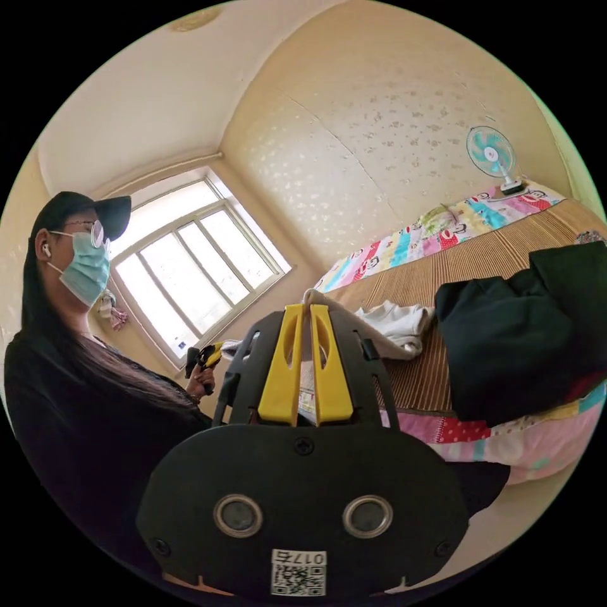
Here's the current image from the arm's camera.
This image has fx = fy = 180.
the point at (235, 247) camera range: 2.18m.
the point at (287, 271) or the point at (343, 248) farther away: The point at (287, 271).
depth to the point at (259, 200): 2.23m.
